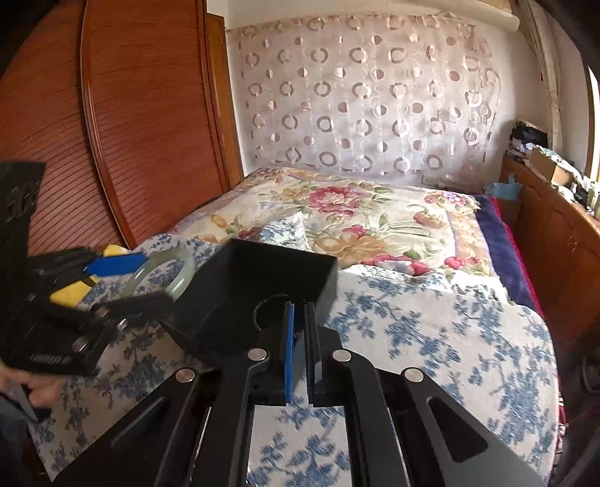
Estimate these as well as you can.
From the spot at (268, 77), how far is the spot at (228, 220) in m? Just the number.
1.58
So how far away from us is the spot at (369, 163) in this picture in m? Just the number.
1.82
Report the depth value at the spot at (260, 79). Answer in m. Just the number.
1.64
